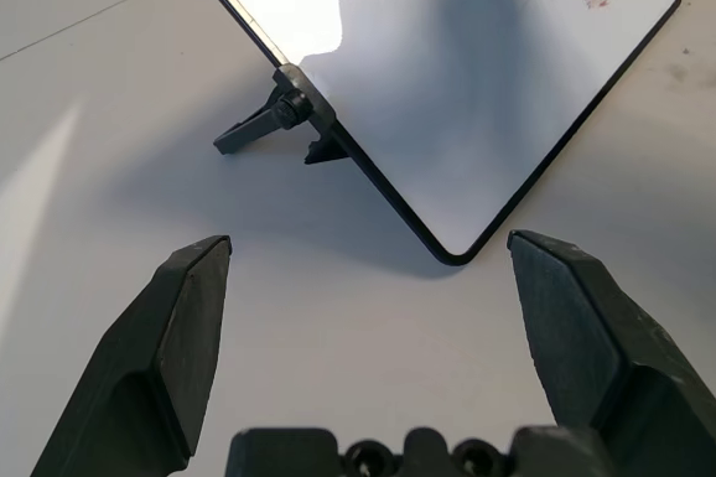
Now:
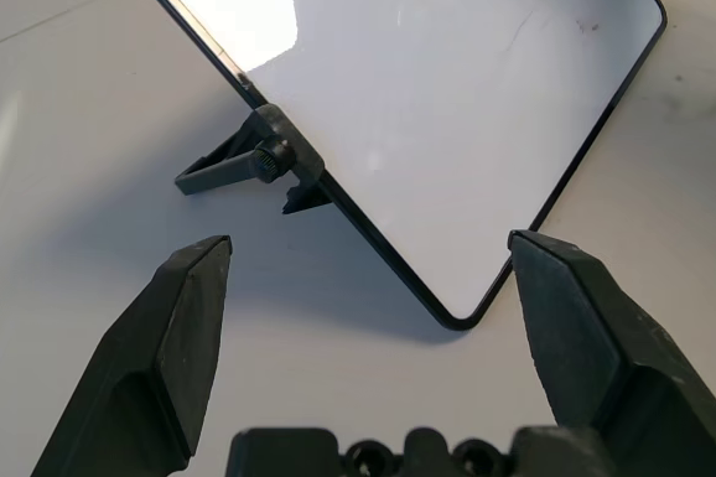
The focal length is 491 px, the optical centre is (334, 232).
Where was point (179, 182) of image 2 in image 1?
[216, 143]
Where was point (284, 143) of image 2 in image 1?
[302, 95]
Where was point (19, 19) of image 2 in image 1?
[82, 4]
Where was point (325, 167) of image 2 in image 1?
[336, 118]
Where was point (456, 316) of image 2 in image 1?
[452, 253]
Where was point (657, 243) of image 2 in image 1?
[647, 200]
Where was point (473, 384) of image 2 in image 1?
[465, 312]
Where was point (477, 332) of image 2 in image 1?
[471, 268]
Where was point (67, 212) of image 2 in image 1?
[123, 167]
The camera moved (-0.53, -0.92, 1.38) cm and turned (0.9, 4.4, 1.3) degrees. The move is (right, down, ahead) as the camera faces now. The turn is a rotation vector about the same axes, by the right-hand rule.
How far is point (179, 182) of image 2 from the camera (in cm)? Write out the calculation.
Match in image 1: (216, 143)
Lens distortion: small
Without the rotation = (216, 143) rotated by (-0.9, -4.4, -1.3) degrees = (174, 152)
Shift in y = 152 - 182 = -30 px
Pixels from centre = 152 - 232 = -80 px
Depth = (focal length * move down - pixels from centre * move ahead) / shift = (491 * (-0.92) - (-80) * 1.38) / (-30) = (-451.72 - (-110.4)) / (-30) = -341.32 / (-30) = 11.4 cm
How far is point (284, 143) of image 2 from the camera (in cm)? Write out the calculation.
Match in image 1: (302, 95)
Lens distortion: small
Without the rotation = (302, 95) rotated by (-0.9, -4.4, -1.3) degrees = (261, 103)
Shift in y = 103 - 143 = -40 px
Pixels from centre = 103 - 232 = -129 px
Depth = (focal length * move down - pixels from centre * move ahead) / shift = (491 * (-0.92) - (-129) * 1.38) / (-40) = (-451.72 - (-178.02)) / (-40) = -273.7 / (-40) = 6.8 cm
